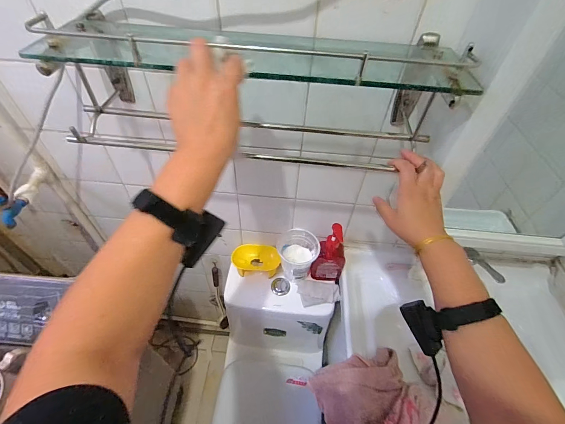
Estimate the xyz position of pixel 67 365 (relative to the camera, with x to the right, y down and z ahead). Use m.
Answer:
(-0.167, 0.119, 0.220)

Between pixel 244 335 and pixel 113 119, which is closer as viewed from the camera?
pixel 113 119

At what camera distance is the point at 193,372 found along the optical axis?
4.678 feet

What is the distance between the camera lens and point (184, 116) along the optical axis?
313mm

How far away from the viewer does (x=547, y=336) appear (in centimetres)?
82.3

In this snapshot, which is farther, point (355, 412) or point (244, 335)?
point (244, 335)

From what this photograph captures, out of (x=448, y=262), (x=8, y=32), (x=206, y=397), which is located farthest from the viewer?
(x=206, y=397)

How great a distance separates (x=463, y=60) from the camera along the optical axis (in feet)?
1.30

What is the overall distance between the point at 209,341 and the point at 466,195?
1.44 meters

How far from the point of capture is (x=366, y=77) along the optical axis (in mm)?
529

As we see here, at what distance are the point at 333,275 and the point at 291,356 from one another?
1.372 feet

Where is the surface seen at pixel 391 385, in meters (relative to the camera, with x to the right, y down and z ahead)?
(0.258, 0.411, 0.696)

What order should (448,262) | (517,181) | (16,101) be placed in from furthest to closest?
(517,181), (16,101), (448,262)

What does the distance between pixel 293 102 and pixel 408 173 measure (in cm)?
25.4

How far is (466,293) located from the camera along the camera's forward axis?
1.254 feet

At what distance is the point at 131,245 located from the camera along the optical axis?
0.874 feet

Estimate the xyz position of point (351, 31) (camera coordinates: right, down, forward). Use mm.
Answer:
(109, -287, 459)

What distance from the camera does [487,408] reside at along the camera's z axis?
33.5 cm

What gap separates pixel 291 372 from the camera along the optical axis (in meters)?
1.00

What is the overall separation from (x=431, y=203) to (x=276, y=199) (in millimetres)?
407

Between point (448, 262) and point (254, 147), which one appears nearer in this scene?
point (448, 262)

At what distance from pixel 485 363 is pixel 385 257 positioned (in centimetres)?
59.5

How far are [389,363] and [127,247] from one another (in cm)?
74.0
